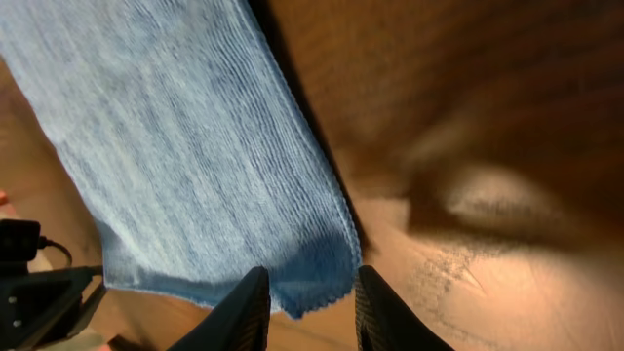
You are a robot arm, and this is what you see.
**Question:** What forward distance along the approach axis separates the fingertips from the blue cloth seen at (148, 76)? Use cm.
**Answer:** About 8.4 centimetres

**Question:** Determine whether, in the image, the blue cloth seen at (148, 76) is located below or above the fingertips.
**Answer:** Above

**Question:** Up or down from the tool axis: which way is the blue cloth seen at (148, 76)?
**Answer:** Up

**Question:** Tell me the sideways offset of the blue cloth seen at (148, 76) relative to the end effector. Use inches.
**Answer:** Left by 3.0 inches

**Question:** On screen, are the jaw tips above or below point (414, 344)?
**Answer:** Above

